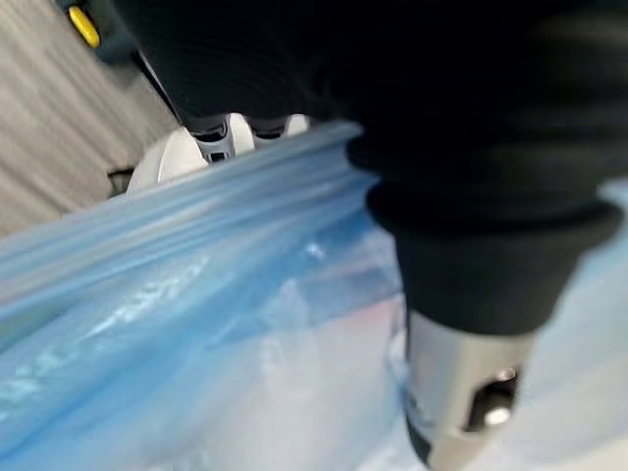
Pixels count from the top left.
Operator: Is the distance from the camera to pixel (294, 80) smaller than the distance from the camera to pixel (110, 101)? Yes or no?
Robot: yes
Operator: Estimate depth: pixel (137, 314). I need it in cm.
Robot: 9.6 cm
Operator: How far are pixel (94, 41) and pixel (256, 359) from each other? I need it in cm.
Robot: 139.6 cm
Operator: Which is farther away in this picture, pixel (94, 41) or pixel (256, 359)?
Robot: pixel (94, 41)
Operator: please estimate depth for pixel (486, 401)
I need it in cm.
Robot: 6.9 cm
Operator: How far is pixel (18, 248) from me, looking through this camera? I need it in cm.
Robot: 7.1 cm
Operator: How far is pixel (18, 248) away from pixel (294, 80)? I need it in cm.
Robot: 7.5 cm
